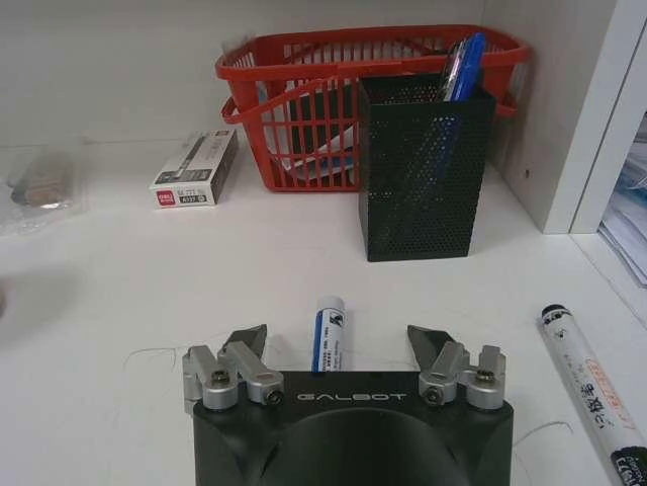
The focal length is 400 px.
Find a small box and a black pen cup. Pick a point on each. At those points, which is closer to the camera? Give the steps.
Small box: at (193, 166), depth ≈ 38.3 cm
Black pen cup: at (420, 166), depth ≈ 24.0 cm
Compare the depths: 24.0 < 38.3
Answer: black pen cup
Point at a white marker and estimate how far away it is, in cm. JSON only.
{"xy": [591, 389], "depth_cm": 17.5}
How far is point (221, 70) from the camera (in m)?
0.302
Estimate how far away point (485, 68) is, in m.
0.286
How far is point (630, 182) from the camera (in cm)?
27.8
